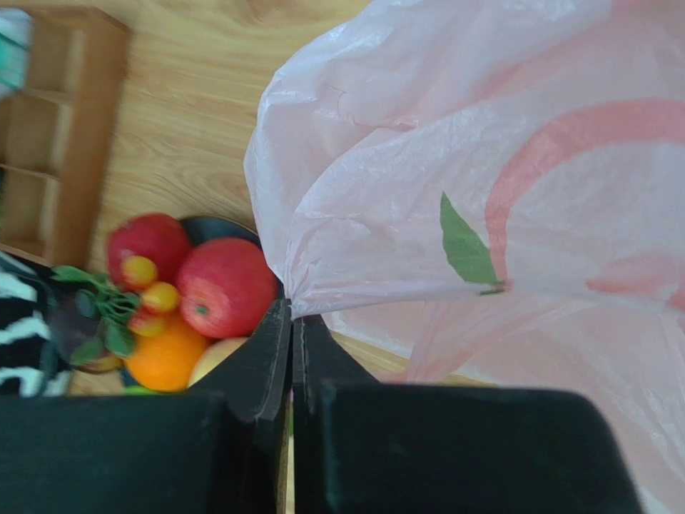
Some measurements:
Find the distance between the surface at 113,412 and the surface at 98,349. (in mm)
363 millimetres
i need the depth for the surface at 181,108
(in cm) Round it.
44 centimetres
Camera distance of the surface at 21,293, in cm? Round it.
46 centimetres
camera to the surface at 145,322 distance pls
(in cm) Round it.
33 centimetres
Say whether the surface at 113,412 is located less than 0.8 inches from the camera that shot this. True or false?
False
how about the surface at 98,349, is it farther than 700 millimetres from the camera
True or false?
False
